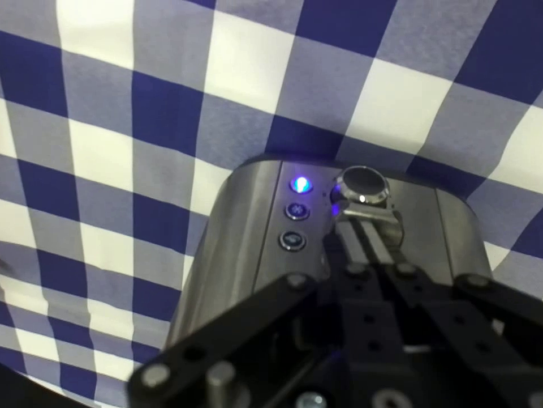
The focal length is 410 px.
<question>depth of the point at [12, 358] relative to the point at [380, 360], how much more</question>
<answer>14.7 inches</answer>
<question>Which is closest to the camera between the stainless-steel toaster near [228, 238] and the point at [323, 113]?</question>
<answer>the stainless-steel toaster near [228, 238]</answer>
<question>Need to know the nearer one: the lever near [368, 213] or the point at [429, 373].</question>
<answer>the point at [429, 373]</answer>
